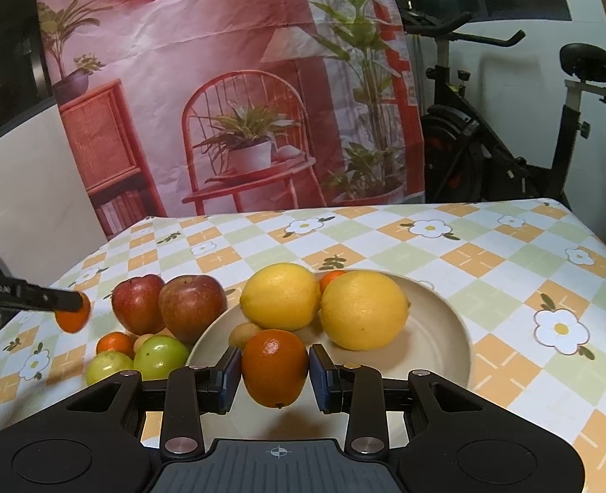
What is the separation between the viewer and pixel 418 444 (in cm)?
5.1

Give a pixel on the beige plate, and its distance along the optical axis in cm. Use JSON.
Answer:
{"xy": [438, 342], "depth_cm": 19.9}

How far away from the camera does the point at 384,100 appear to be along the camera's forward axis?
1101 mm

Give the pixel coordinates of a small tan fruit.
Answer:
(245, 334)

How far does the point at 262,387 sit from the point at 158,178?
0.907 meters

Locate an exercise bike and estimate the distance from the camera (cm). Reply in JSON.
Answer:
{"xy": [475, 126], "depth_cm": 103.1}

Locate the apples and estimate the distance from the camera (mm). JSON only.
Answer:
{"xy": [192, 306], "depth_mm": 242}

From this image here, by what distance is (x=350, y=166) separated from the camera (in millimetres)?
1143

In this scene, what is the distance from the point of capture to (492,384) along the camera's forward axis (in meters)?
0.170

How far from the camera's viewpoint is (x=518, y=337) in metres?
0.197

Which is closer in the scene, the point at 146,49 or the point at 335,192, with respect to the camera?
the point at 146,49

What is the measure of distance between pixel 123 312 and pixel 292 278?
0.551 ft

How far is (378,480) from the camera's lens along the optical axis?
0.139 feet

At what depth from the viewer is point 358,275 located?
0.212 m

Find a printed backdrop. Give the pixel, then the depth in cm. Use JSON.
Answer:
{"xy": [247, 88], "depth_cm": 89.8}

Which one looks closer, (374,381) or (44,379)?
(374,381)

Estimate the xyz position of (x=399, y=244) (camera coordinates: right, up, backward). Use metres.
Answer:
(0.115, 0.004, -0.364)

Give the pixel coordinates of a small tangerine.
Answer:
[332, 277]

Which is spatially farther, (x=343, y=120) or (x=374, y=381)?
(x=343, y=120)

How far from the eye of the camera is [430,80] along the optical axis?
3.895ft

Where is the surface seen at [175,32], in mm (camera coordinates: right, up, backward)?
(-359, 660, -737)

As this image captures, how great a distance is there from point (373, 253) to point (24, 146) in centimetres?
134.1

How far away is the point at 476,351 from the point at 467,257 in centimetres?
13.9
